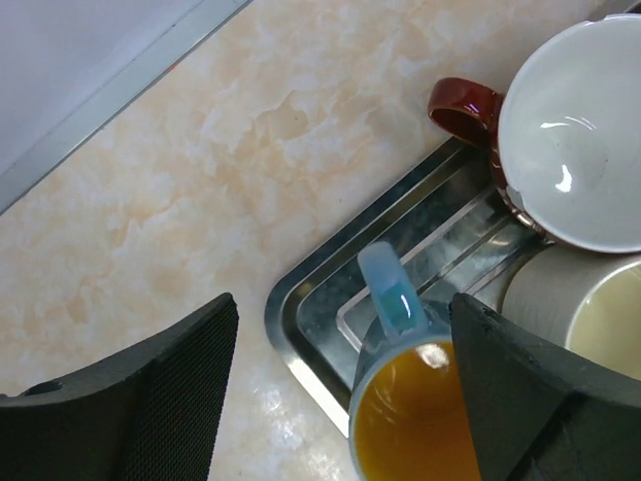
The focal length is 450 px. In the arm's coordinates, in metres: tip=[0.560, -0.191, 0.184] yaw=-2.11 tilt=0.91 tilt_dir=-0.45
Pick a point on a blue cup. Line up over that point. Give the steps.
Blue cup: at (408, 423)
Where the gripper would land: (368, 284)
Offset right in the image: about 0.024 m
Offset up in the image: about -0.064 m
Image right, in the arm's axes = (cos(yaw), sin(yaw)) = (cos(-2.11), sin(-2.11)) = (-0.513, -0.858)
Image up, in the arm's axes = (-sin(yaw), cos(yaw)) = (0.858, -0.513)
Move = offset right * image right + offset up * image up = 0.024 * (-0.513, -0.858) + (-0.064) * (0.858, -0.513) = (-0.067, 0.012) m
Target = tip + move = (0.560, -0.191) + (-0.067, 0.012) = (0.493, -0.179) m
Distance to move = sqrt((-0.067)^2 + 0.012^2) = 0.068 m
Already lined up (within 0.02 m)? 0.068 >= 0.02, so no
